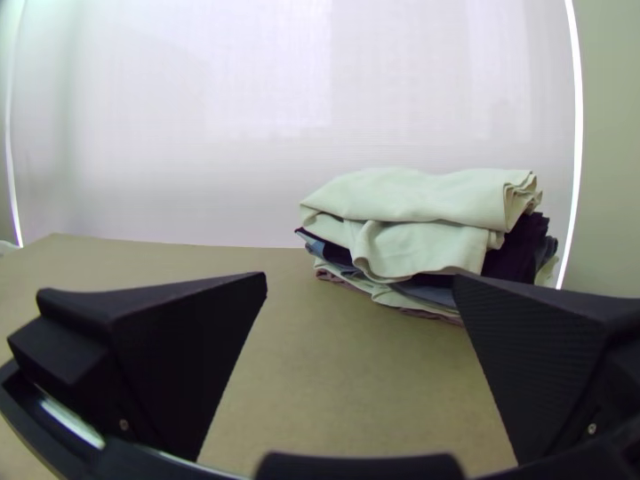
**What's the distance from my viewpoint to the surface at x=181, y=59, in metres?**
Its depth is about 0.548 metres.

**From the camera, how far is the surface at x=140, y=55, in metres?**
Somewhere near 0.551 metres.

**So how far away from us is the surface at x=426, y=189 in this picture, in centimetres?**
That's 33.4 centimetres.

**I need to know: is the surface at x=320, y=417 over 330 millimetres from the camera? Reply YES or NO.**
NO

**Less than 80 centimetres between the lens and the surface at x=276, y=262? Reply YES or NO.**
YES

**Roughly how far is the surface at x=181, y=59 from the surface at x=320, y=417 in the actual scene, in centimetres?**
Around 70.5 centimetres, point to point.

